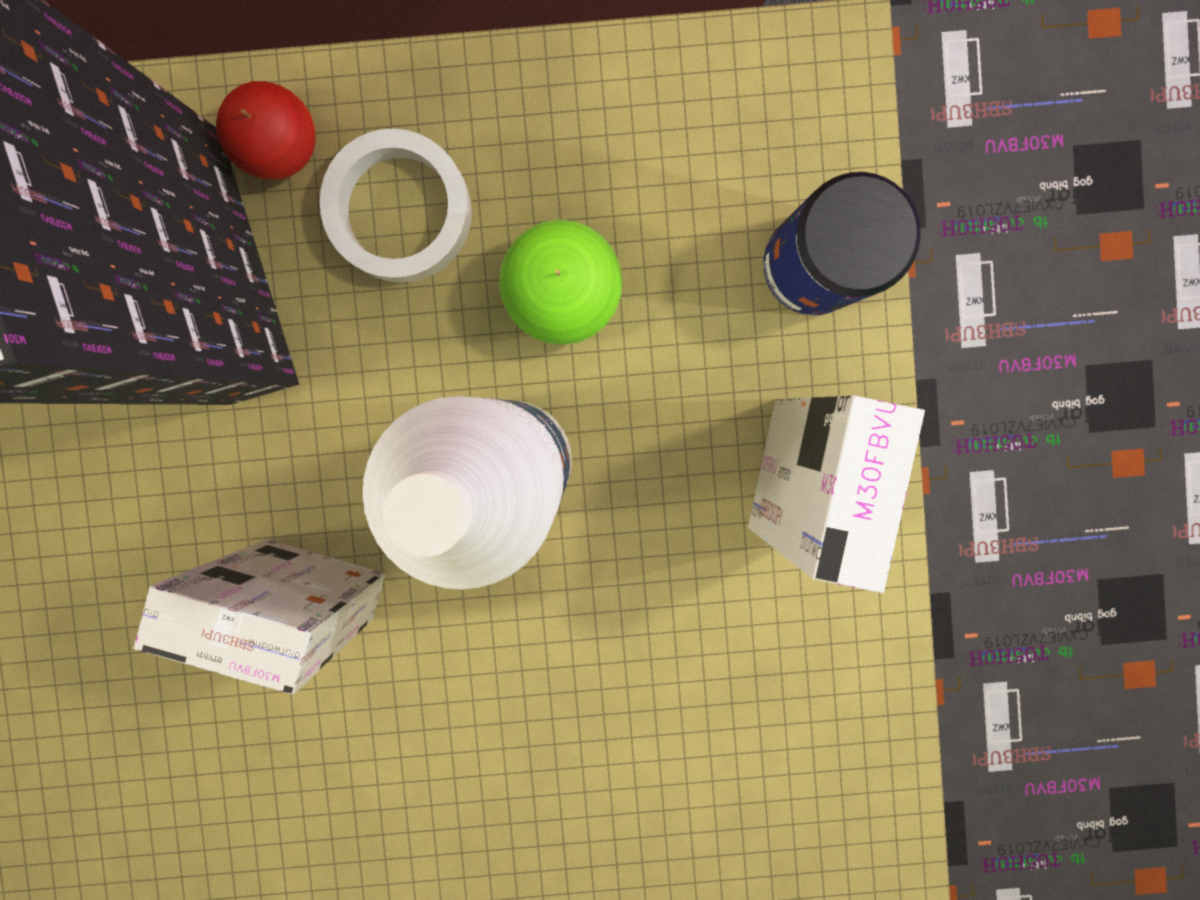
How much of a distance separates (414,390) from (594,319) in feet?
0.495

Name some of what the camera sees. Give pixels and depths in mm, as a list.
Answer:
- box [260, 614]: 459 mm

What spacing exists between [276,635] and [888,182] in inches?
17.08

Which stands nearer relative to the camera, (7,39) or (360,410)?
(7,39)

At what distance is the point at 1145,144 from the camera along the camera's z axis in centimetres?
132.2

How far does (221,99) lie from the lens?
0.599 metres

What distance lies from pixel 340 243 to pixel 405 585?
248mm

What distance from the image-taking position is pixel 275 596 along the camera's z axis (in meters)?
0.496

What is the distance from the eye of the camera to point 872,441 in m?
0.427

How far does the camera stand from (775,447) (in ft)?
1.899

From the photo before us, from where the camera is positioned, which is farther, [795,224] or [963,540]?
[963,540]

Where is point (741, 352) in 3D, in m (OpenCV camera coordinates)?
(0.103, -0.071, 0.610)

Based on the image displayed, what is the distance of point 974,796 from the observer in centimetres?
137.4

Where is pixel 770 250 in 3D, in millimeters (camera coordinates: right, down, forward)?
(118, -138, 579)

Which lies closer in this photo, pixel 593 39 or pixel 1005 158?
pixel 593 39

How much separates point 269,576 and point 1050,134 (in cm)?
134.1

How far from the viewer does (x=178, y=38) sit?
38.52 inches

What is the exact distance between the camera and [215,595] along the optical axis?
46.8 cm
